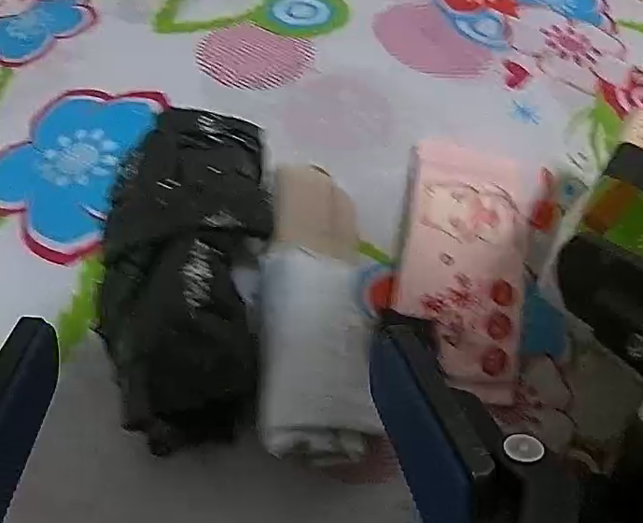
Could you work out the distance between the black roll at pixel (x=186, y=265) and point (x=215, y=270) (inches)?
=> 0.3 inches.
What is the direct line distance between point (x=333, y=134) and point (x=620, y=222) (inches)?
=> 4.7 inches.
What's the distance to point (x=402, y=69) from the camera position (inches)?
=> 9.7 inches.
What is the distance between the camera and point (x=198, y=362) (inches)?
=> 5.4 inches.
What distance separates the black roll at pixel (x=186, y=265) from the camera (inches)?
=> 5.7 inches.
Check whether the distance from the camera to point (x=620, y=222) exceeds 3 inches. Reply YES or NO.
=> YES.
what is distance of point (x=0, y=121) to the camera
Answer in inches.
=> 8.7 inches.
